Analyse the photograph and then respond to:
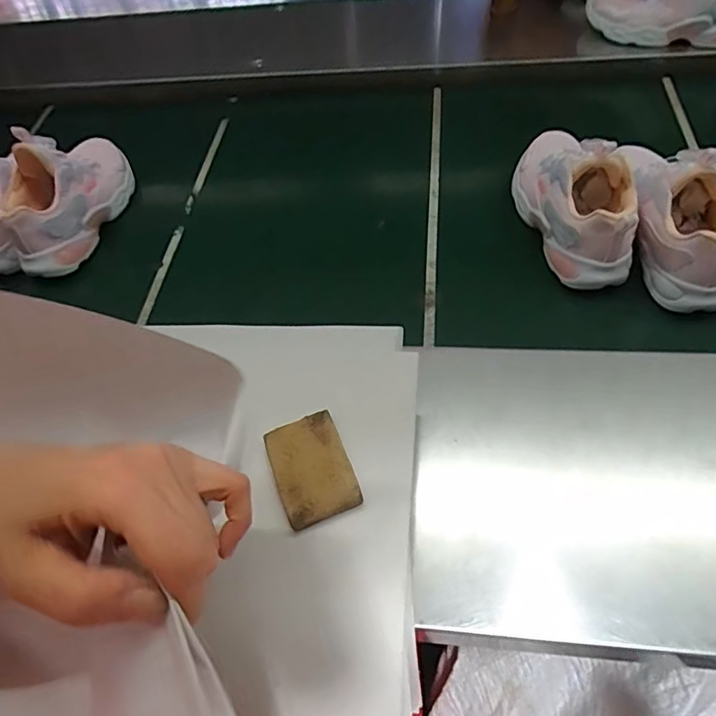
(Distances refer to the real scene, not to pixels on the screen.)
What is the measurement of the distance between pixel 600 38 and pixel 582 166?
0.364m

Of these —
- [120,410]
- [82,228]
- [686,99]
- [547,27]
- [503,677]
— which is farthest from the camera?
[547,27]

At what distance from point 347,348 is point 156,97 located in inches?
27.66

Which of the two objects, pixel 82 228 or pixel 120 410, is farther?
pixel 82 228

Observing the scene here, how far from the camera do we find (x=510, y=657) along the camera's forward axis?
1.647 ft

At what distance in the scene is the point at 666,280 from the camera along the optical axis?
50.6 cm

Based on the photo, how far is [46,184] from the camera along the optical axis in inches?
24.49

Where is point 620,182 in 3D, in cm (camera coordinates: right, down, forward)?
(26.1, -17.4, 53.3)

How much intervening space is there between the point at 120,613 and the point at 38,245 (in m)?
0.543

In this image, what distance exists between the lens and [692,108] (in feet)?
2.543

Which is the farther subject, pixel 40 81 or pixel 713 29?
pixel 40 81

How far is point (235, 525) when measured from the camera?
0.246 meters

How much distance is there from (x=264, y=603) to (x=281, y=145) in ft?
3.017

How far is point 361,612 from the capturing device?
31.6 centimetres

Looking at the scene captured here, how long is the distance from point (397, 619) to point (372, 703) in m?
0.046

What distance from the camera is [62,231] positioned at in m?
0.621

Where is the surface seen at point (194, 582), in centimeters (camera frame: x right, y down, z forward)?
(-5.8, 8.0, 19.0)

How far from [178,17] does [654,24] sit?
821 millimetres

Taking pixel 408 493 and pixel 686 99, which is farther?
pixel 686 99

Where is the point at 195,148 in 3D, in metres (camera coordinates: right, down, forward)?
(-0.303, -0.390, 0.998)

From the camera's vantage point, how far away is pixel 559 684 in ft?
1.619

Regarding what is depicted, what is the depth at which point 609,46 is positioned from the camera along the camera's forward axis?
2.410ft

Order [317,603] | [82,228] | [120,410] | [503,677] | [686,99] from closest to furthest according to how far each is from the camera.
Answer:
[120,410]
[317,603]
[503,677]
[82,228]
[686,99]
